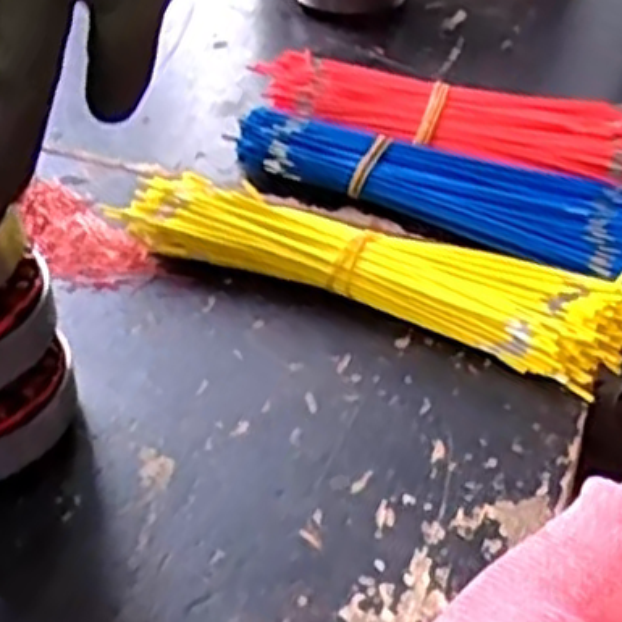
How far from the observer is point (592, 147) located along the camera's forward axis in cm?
57.9

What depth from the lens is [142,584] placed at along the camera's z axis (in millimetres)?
396

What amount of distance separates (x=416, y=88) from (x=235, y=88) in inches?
5.09

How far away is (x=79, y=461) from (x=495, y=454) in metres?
0.17

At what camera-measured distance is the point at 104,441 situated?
1.470 ft

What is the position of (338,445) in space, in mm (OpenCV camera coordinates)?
(12, 57, 443)

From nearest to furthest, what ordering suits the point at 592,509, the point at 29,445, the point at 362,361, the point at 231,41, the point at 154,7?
the point at 592,509 → the point at 154,7 → the point at 29,445 → the point at 362,361 → the point at 231,41

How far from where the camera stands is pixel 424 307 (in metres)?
0.49

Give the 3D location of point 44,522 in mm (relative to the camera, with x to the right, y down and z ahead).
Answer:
(-105, 84, 418)

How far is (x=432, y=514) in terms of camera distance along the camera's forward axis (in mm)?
414

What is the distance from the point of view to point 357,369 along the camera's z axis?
477 mm

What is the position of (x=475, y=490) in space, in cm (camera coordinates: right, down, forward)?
(6.7, 7.3, 42.2)

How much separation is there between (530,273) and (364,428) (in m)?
0.12

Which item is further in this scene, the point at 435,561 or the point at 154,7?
the point at 435,561

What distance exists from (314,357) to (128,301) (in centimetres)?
10.2

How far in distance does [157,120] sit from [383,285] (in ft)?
0.78

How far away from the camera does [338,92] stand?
62.0 cm

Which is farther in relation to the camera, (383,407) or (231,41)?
(231,41)

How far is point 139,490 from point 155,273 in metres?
0.14

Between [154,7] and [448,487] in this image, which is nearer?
[154,7]

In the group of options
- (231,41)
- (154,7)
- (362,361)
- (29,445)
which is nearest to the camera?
(154,7)

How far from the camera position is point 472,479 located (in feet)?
1.40

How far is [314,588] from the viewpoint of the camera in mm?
389
